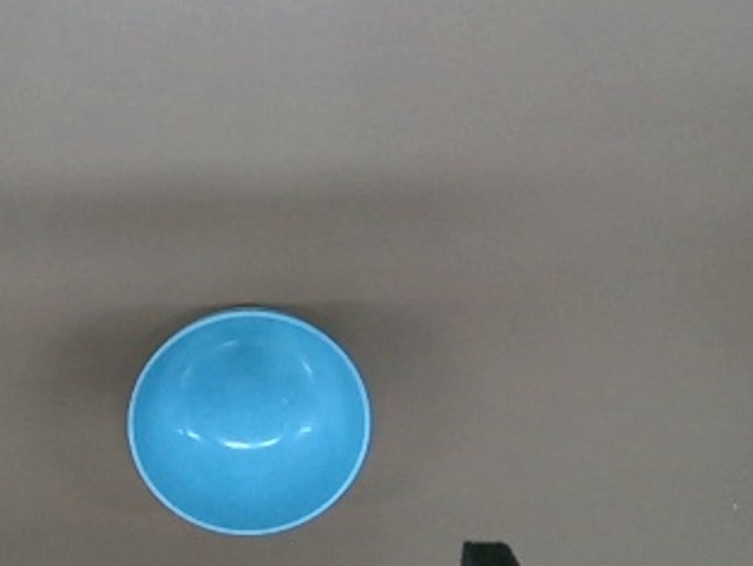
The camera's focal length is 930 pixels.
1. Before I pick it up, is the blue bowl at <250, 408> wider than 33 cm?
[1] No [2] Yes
1
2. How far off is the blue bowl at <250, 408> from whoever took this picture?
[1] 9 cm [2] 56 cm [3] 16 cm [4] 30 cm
2
